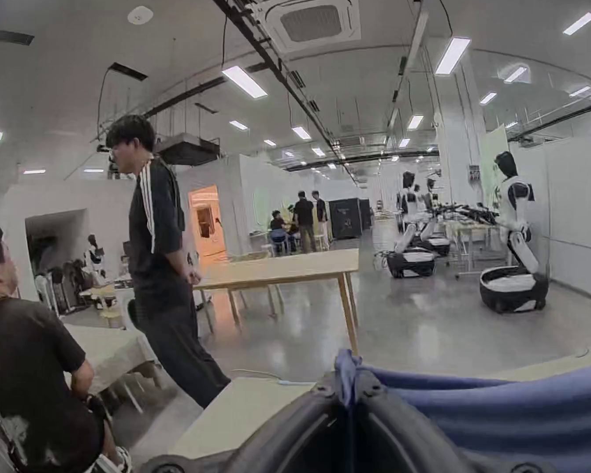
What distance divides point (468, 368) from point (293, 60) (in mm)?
6960

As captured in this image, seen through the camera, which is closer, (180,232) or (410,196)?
(180,232)

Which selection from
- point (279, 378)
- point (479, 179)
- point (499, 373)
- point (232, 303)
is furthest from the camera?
point (479, 179)

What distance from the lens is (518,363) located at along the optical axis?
1038mm

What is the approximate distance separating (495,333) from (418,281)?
167.2cm

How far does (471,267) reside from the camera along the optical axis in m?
2.987

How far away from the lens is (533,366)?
0.559 meters

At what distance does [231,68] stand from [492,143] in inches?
154.99

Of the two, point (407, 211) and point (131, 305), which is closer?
point (131, 305)

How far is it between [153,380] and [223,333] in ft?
3.463

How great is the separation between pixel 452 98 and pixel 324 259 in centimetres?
528.4

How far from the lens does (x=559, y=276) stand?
69.25 inches

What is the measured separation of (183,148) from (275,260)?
16.661 ft

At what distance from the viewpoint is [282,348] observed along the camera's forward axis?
2.083m

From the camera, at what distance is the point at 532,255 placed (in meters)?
1.616

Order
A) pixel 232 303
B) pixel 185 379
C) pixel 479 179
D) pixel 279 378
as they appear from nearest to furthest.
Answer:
pixel 185 379 < pixel 279 378 < pixel 232 303 < pixel 479 179

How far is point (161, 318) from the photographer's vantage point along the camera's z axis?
0.979m

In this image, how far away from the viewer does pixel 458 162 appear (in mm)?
4606

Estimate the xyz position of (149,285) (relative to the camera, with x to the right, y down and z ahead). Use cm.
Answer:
(-63.0, 18.8, 95.6)

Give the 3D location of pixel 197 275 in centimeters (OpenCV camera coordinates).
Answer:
(-49.7, 18.2, 120.6)

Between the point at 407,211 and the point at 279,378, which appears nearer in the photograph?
the point at 279,378

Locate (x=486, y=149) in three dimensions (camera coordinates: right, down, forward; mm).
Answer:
(2883, -1484, 3008)

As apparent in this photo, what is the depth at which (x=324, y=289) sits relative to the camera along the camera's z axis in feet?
11.866
